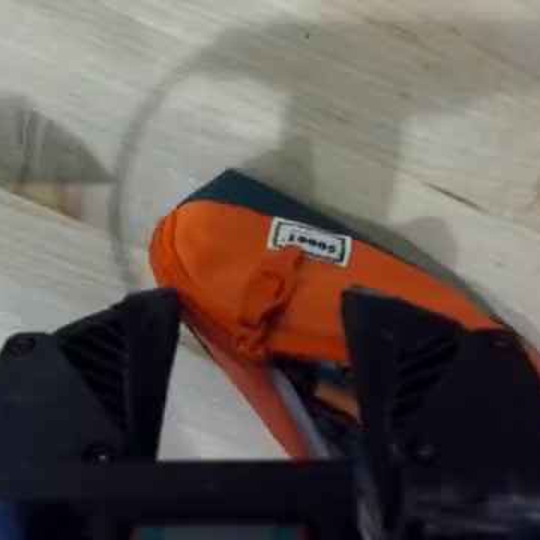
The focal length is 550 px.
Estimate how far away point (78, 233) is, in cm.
29.4
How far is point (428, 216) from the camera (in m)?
0.283
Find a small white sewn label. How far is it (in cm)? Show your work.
Position in the image: (327, 246)
Opposite edges: (269, 232), (350, 251)
Size in the image = sqrt((350 - 269)^2 + (251 - 232)^2) = 83 px
Actual size ≈ 3.7 cm
Distance = focal length * actual size / size in the image = 550 * 3.7 / 83 = 24.5 cm
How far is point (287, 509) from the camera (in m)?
0.108
